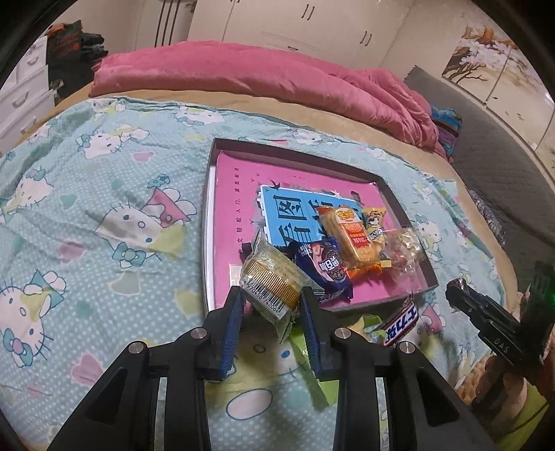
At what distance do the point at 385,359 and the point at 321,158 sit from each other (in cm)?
30.5

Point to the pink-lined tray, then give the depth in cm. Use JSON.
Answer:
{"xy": [222, 194], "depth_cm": 23.6}

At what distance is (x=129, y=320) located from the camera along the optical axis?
5.19 inches

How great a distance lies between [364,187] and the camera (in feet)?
1.159

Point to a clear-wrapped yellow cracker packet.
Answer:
(274, 278)

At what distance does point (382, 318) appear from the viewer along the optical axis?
20.5 centimetres

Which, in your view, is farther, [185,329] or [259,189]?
[259,189]

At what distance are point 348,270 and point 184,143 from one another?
0.279m

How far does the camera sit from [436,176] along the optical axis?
675 millimetres

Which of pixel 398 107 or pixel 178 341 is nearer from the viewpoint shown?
pixel 178 341

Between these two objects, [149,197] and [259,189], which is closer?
[149,197]

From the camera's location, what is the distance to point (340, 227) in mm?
235

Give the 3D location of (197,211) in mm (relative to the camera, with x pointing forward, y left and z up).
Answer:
(217, 81, 28)

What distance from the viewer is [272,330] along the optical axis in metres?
0.171

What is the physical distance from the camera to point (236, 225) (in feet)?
0.721

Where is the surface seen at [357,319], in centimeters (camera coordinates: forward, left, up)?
(18.1, -8.0, -7.8)

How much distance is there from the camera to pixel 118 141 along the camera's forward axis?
0.238m

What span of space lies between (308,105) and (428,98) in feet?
5.563

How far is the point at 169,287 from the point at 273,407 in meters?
0.132
